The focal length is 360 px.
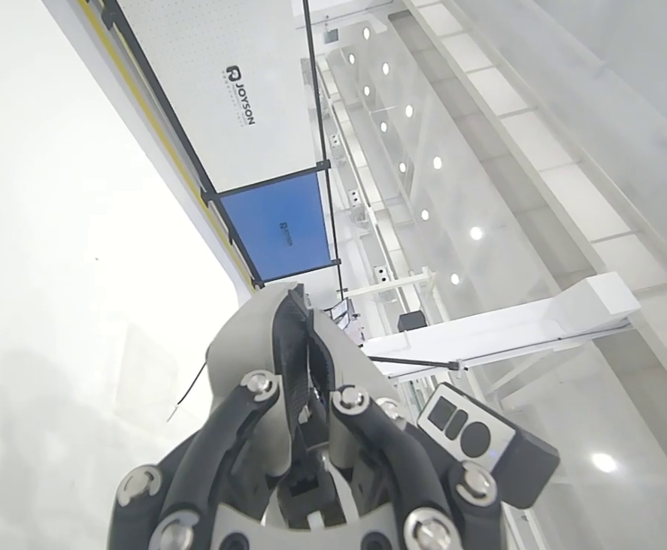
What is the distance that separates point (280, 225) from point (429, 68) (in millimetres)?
3368

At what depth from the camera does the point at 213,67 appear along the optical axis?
6.503 feet

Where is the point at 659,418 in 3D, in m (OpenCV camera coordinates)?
(2.470, 1.092, 2.646)

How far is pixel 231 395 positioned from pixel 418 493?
1.96 inches

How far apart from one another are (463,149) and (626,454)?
3554 mm

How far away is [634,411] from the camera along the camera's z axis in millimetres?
2830

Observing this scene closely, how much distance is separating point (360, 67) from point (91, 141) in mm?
7016

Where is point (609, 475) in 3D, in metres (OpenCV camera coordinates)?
(2.461, 1.785, 3.043)

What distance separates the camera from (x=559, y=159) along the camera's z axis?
341.6 cm

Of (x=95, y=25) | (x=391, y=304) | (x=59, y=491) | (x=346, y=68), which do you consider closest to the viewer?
(x=59, y=491)

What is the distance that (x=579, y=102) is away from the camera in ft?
11.061

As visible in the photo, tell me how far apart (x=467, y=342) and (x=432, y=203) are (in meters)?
2.760

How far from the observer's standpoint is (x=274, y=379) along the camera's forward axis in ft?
0.295

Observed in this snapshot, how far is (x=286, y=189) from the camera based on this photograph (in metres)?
2.912

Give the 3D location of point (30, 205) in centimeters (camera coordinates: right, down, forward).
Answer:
(-21.7, -5.1, 22.8)

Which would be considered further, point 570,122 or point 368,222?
point 368,222

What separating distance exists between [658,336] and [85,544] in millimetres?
3236

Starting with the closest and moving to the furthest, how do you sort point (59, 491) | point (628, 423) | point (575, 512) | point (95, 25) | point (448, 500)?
point (448, 500) < point (59, 491) < point (95, 25) < point (628, 423) < point (575, 512)

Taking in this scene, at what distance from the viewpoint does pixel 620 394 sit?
115.39 inches

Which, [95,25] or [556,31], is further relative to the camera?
[556,31]

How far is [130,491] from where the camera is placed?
0.064 meters

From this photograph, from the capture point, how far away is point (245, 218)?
3.056 meters

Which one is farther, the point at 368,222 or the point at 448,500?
the point at 368,222
